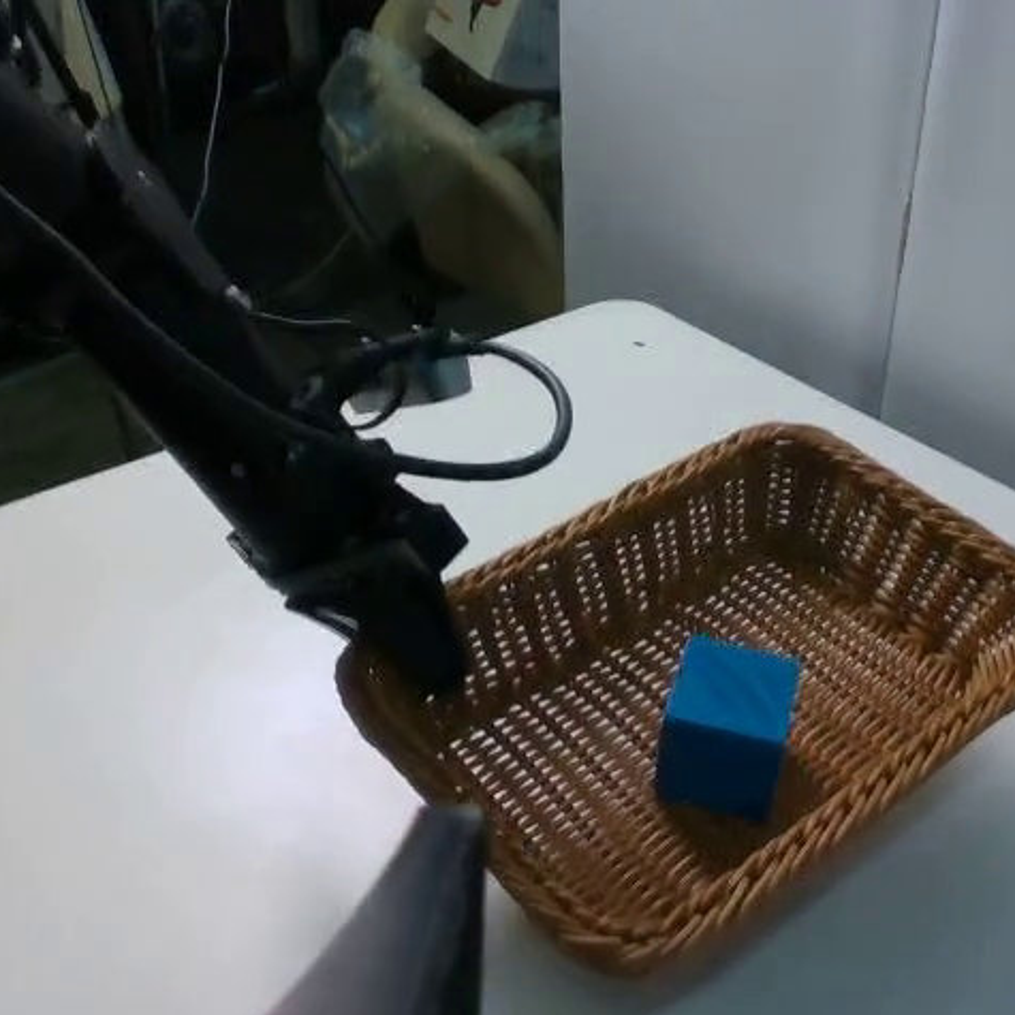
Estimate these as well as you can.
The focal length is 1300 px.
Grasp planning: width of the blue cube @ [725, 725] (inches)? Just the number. 2.0
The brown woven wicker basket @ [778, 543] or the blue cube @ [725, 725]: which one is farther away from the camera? brown woven wicker basket
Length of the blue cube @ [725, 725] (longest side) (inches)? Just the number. 2.9
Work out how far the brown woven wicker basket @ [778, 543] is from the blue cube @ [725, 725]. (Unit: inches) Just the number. 7.6
